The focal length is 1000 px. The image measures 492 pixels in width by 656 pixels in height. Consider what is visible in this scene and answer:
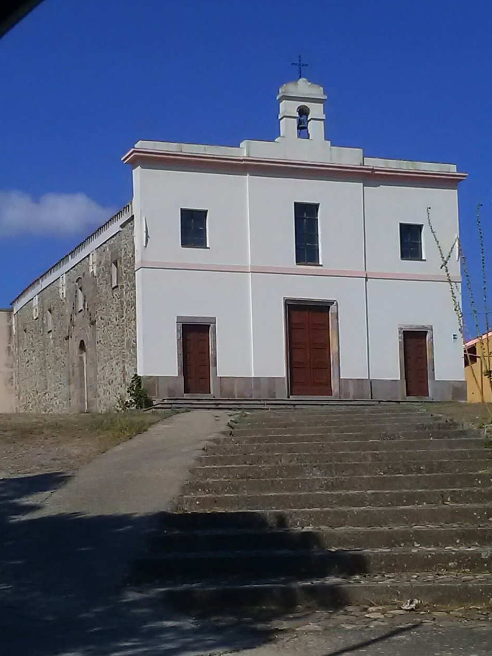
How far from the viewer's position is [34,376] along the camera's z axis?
1414 inches

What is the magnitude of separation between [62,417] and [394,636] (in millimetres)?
11396

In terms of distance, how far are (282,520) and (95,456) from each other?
4.35 m

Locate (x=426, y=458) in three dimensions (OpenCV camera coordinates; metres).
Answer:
(2.20, 1.59, 12.14)

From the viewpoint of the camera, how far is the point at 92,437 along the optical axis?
14689 millimetres

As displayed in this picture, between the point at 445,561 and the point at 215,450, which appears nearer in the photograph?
the point at 445,561

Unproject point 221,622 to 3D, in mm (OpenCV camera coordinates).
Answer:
(-183, 2169, 7325)

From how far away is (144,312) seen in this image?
78.5 feet

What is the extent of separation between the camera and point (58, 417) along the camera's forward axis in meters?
17.2

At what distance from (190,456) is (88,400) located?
1738 cm

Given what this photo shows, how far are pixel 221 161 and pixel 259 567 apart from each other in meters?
17.7

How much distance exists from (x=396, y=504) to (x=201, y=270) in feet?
49.1

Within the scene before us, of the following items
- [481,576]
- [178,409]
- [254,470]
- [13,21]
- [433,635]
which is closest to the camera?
[13,21]

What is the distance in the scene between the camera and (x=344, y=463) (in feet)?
37.6

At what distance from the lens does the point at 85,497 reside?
10.6 m

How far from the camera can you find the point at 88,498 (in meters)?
10.6

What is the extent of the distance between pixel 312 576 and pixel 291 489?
2480 mm

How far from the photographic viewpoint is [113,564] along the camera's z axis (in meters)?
8.42

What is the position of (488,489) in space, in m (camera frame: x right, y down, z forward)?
(2.57, 1.71, 10.52)

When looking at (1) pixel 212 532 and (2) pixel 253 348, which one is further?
(2) pixel 253 348

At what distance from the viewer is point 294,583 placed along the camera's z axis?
26.3 feet

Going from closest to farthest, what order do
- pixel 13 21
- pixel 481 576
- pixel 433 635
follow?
pixel 13 21
pixel 433 635
pixel 481 576

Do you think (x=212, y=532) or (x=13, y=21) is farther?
(x=212, y=532)
